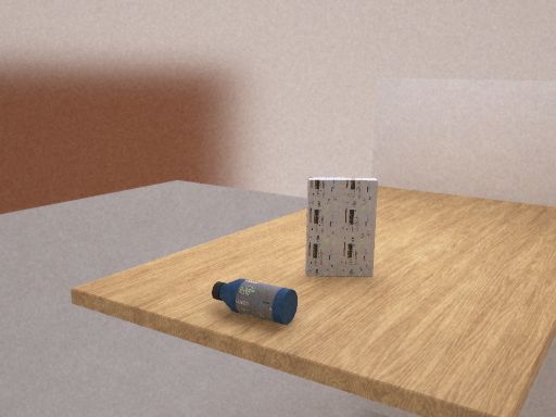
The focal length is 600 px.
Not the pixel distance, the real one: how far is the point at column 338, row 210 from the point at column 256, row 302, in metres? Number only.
0.288
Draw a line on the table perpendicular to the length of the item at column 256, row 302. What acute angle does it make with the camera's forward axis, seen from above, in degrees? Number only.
30
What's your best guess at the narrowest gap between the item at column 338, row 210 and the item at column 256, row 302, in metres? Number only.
0.187
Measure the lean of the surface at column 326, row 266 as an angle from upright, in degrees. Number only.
0
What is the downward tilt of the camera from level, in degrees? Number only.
12
